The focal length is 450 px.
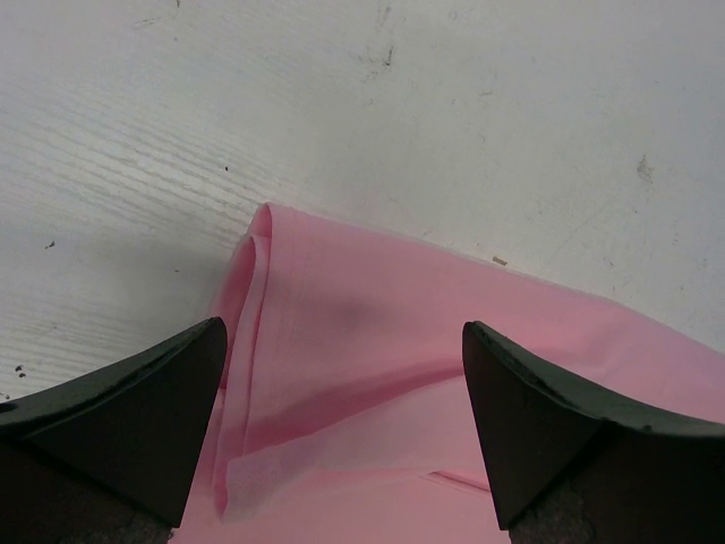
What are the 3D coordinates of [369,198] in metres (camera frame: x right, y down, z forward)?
(0.005, -0.038, 0.220)

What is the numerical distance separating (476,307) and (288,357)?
108 mm

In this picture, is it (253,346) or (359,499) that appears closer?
(253,346)

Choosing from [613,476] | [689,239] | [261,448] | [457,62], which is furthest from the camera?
[689,239]

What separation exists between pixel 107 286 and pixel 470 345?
0.14 m

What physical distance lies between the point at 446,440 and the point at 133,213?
189mm

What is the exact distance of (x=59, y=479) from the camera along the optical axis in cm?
6.8

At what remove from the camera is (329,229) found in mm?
211

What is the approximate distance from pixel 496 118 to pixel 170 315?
7.66 inches

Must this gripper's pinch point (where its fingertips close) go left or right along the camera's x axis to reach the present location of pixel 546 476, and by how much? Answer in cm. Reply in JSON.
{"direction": "right", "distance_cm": 4.0}

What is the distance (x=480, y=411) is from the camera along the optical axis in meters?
0.13

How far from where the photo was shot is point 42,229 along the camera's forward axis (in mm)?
171

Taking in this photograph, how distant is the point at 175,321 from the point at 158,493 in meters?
0.10

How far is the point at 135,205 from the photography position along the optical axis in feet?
0.60

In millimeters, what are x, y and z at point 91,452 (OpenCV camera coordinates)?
(-46, 30, 76)

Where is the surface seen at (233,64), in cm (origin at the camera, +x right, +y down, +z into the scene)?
(-5.4, -9.2, 19.0)

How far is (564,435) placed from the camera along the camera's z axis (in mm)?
75

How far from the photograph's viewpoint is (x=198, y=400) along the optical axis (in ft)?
0.41

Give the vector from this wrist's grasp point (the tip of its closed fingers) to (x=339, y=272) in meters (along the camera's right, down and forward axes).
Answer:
(-0.005, -0.019, 0.065)

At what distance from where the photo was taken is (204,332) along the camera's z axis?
12.9 cm

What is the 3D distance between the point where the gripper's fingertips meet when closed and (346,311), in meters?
0.07

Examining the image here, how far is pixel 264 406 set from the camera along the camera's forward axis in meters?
0.20

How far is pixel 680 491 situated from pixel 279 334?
171 mm

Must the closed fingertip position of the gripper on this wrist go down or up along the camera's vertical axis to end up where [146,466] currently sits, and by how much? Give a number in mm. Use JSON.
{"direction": "down", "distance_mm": 24}

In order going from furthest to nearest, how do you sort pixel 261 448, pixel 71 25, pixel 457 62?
pixel 457 62
pixel 261 448
pixel 71 25

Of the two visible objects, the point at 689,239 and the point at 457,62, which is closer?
the point at 457,62

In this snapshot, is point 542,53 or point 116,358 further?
point 542,53
